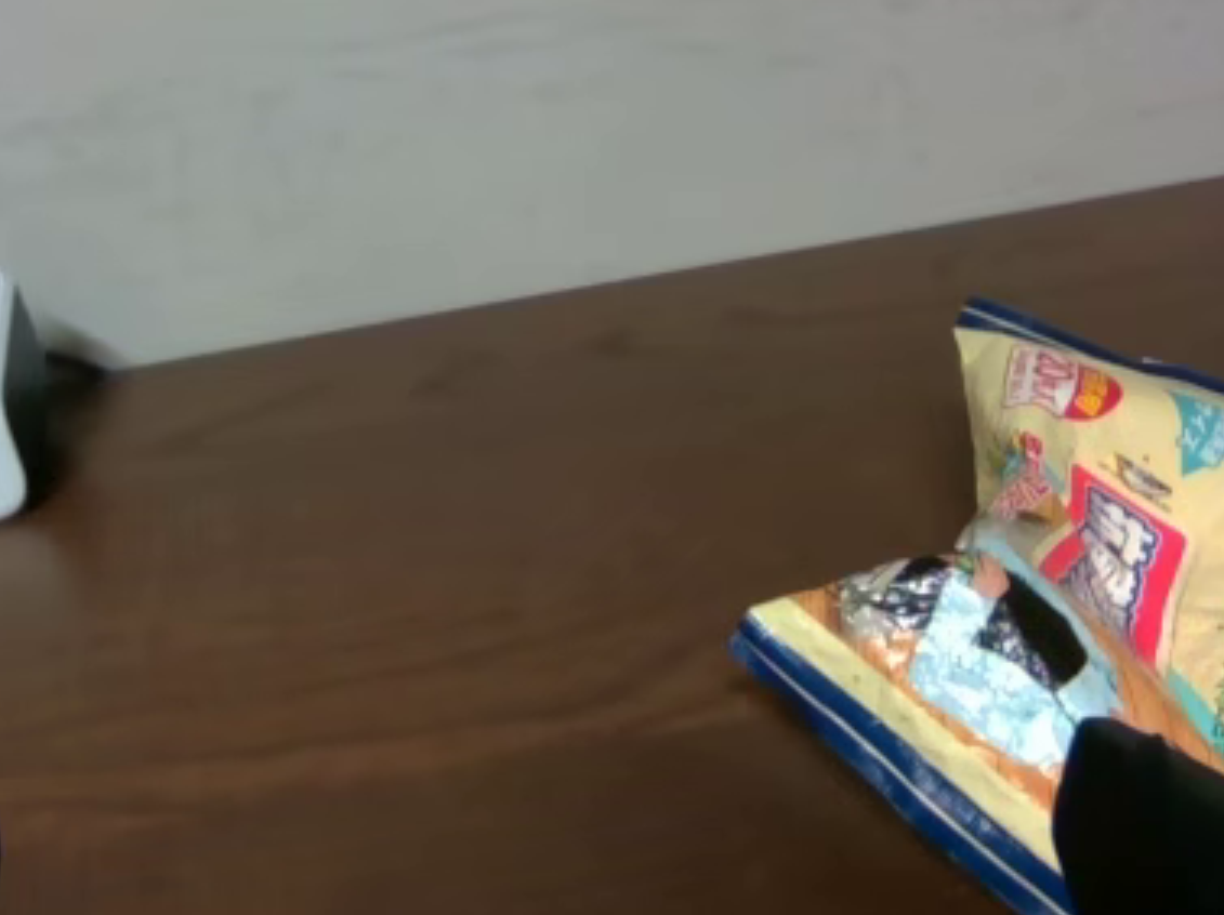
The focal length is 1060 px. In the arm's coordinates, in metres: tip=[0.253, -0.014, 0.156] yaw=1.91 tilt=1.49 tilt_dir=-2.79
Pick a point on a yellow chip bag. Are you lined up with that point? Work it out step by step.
Yellow chip bag: pixel (1163, 504)
Spot straight below the gripper: below the image
Gap right in the image ≈ 0.182 m
Gap up in the image ≈ 0.205 m
Image right, in the arm's axes = (cos(yaw), sin(yaw)) = (cos(1.91), sin(1.91)) = (-0.333, 0.943)
Image up, in the arm's axes = (-sin(yaw), cos(yaw)) = (-0.943, -0.333)
Move = gap right × image right + gap up × image up = 0.182 × (-0.333, 0.943) + 0.205 × (-0.943, -0.333) = (-0.254, 0.103) m
Target = tip + move = (0.253, -0.014) + (-0.254, 0.103) = (-0.001, 0.089) m
Distance to move = √((-0.254)² + 0.103²) = 0.274 m
Lined up (within 0.02 m)? 0.274 ≥ 0.02, so no
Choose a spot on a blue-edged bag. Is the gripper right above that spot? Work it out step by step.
Blue-edged bag: pixel (939, 679)
Spot straight below the gripper: below the image
Gap right in the image ≈ 0.087 m
Gap up in the image ≈ 0.126 m
Image right, in the arm's axes = (cos(yaw), sin(yaw)) = (cos(1.91), sin(1.91)) = (-0.333, 0.943)
Image up, in the arm's axes = (-sin(yaw), cos(yaw)) = (-0.943, -0.333)
Move = gap right × image right + gap up × image up = 0.087 × (-0.333, 0.943) + 0.126 × (-0.943, -0.333) = (-0.148, 0.040) m
Target = tip + move = (0.253, -0.014) + (-0.148, 0.040) = (0.105, 0.026) m
Distance to move = √((-0.148)² + 0.040²) = 0.153 m
Lined up (within 0.02 m)? 0.153 ≥ 0.02, so no
